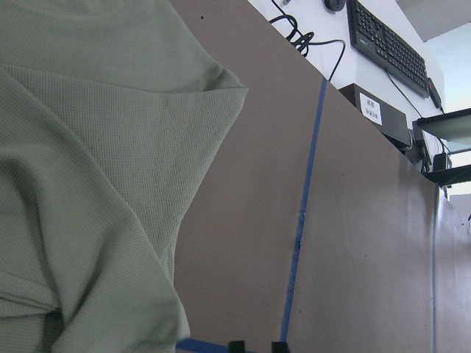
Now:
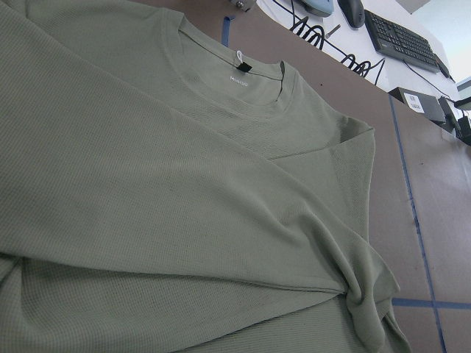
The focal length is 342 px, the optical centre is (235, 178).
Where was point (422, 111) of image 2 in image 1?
[378, 122]
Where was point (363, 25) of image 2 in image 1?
[342, 10]
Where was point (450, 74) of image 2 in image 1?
[441, 105]
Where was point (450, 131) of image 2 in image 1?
[415, 161]
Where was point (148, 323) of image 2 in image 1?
out of view
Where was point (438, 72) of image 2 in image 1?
[428, 98]
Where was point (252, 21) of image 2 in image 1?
out of view
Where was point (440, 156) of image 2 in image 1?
[377, 175]
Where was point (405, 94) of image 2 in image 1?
[362, 95]
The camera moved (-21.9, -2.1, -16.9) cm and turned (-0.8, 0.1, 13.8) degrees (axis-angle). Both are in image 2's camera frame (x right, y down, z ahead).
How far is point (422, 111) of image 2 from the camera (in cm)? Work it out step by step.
In image 1: (378, 122)
Lens distortion: small
With the camera's turn undone = (378, 122) rotated by (0.8, -0.1, -13.8) degrees = (360, 85)
Parallax in x = 360 - 422 = -62 px
Pixels from centre = 360 - 235 = 125 px
Depth = (focal length × move right - pixels from centre × move ahead) / parallax = (342 × (-21.9) - 125 × (-16.9)) / (-62) = (-7489.8 - (-2112.5)) / (-62) = -5377.3 / (-62) = 86.7 cm
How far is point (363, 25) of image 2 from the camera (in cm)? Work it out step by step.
In image 1: (342, 10)
Lens distortion: small
With the camera's turn undone = (342, 10) rotated by (0.8, -0.1, -13.8) degrees = (298, -17)
Parallax in x = 298 - 363 = -65 px
Pixels from centre = 298 - 235 = 63 px
Depth = (focal length × move right - pixels from centre × move ahead) / parallax = (342 × (-21.9) - 63 × (-16.9)) / (-65) = (-7489.8 - (-1064.7)) / (-65) = -6425.1 / (-65) = 98.8 cm
